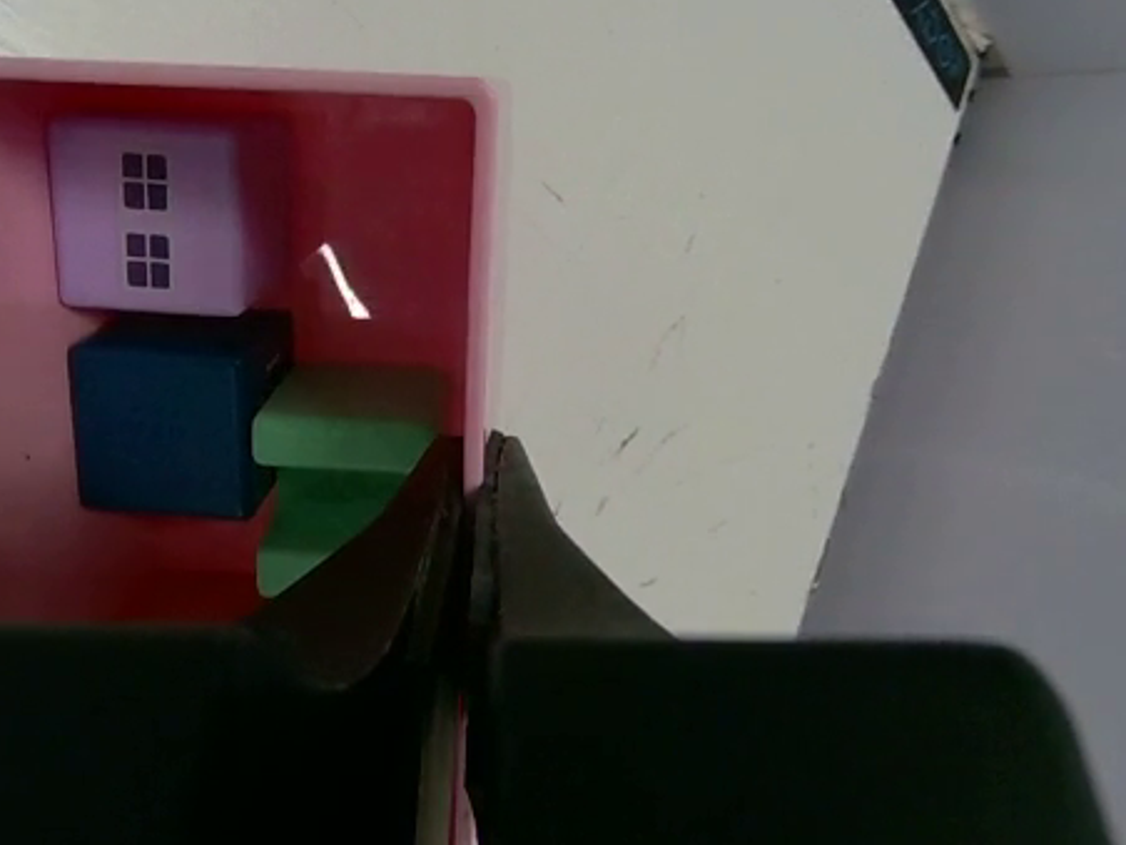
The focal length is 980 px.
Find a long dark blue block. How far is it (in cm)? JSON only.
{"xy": [165, 387], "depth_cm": 15.2}
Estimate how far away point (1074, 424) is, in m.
0.481
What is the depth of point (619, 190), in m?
0.344
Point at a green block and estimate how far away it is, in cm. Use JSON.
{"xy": [337, 417], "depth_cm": 15.8}
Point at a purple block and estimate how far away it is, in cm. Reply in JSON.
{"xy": [173, 210], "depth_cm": 14.5}
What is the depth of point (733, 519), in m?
0.416
